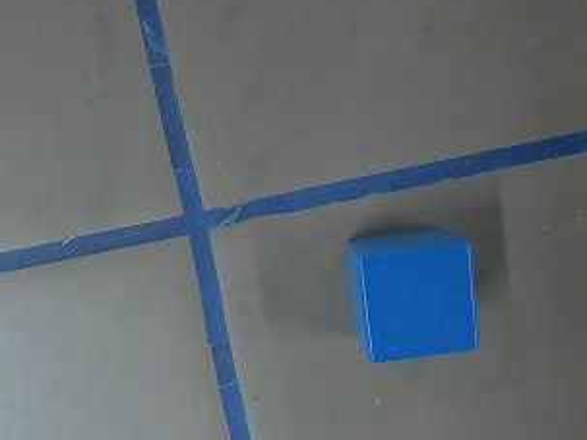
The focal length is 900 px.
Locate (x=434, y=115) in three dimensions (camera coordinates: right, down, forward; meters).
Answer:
(0.066, -0.049, 0.440)

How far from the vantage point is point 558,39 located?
0.439 m

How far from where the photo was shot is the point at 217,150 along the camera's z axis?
436mm

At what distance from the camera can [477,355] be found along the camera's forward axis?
0.454m

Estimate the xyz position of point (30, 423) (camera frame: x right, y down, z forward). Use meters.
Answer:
(-0.135, 0.104, 0.447)

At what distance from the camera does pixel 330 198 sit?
442 millimetres

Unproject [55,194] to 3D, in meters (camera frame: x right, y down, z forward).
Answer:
(-0.116, -0.013, 0.434)

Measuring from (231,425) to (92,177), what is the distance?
14.3 centimetres

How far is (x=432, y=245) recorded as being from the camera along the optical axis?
1.310ft

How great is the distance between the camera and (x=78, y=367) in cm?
44.5

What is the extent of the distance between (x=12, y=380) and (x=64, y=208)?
93 mm

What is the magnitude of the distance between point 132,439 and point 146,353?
4.6cm

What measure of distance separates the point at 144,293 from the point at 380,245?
0.119 meters

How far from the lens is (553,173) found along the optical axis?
446 millimetres

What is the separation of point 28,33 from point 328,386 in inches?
8.87

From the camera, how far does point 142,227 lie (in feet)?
1.439

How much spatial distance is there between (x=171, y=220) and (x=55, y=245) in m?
0.059

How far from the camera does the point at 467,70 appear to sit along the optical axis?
43.9cm
